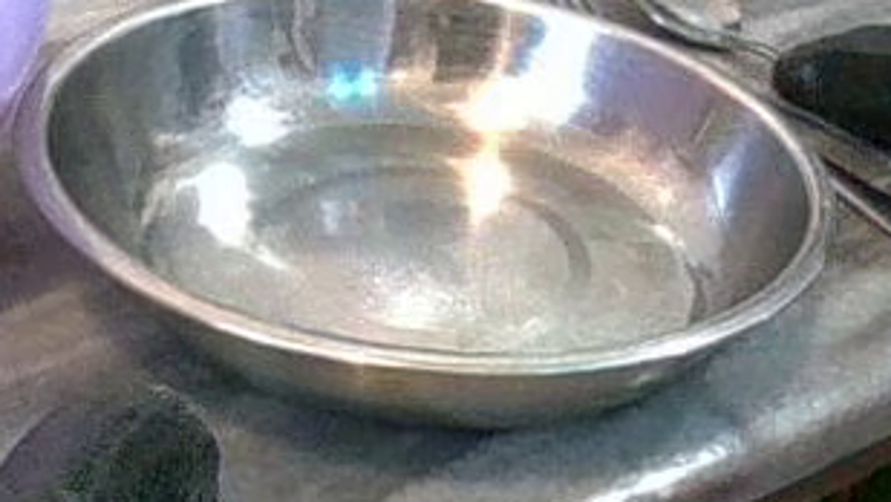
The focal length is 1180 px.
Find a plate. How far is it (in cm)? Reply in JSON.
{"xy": [448, 197], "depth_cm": 26.9}
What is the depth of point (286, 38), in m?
0.27
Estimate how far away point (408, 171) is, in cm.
27.2
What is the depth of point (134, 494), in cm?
8.3
